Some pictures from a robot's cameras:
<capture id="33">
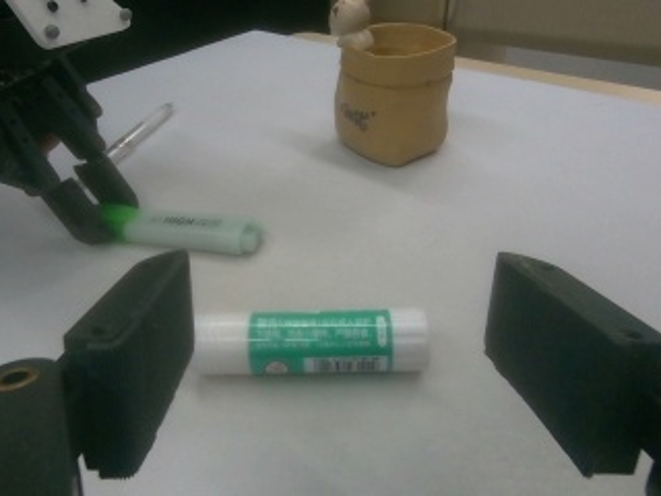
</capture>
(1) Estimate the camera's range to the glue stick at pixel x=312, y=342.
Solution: Depth: 17.8 centimetres.
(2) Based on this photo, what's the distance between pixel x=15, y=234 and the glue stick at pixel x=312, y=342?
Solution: The distance is about 22.7 centimetres.
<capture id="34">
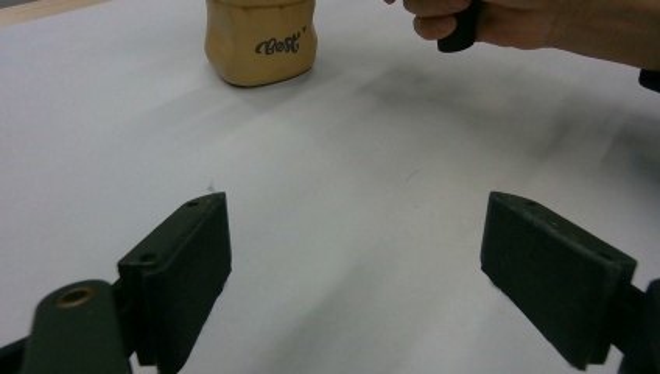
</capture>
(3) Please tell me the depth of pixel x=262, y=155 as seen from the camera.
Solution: Approximately 21.0 centimetres.
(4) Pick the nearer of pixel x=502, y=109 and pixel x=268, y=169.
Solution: The nearer one is pixel x=268, y=169.
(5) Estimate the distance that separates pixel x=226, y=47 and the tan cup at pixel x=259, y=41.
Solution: Around 2.4 centimetres, point to point.
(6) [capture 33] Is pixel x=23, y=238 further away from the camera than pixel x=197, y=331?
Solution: Yes
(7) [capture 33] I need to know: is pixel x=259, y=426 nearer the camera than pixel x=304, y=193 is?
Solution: Yes
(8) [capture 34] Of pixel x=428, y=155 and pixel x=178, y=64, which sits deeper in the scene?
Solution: I'd go with pixel x=178, y=64.
